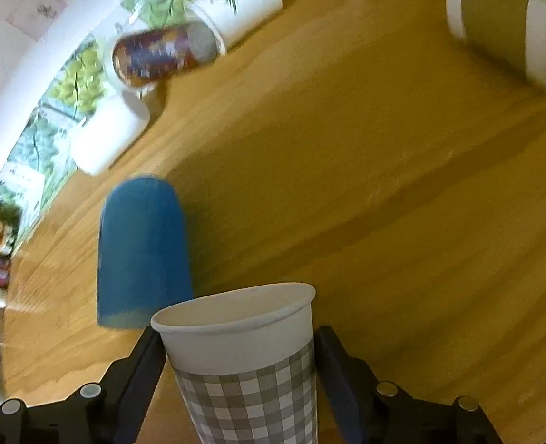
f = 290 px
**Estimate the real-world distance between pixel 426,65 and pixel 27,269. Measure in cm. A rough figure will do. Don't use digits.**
sixty-two centimetres

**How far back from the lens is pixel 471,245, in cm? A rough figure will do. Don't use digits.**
thirteen centimetres

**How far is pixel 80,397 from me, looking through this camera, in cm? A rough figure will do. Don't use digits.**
six centimetres

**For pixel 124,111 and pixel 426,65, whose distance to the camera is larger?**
pixel 124,111

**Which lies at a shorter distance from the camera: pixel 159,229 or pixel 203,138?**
pixel 159,229

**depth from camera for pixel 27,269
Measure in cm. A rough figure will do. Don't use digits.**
thirty-eight centimetres

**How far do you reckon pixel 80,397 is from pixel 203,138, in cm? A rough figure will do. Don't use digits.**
twenty-three centimetres

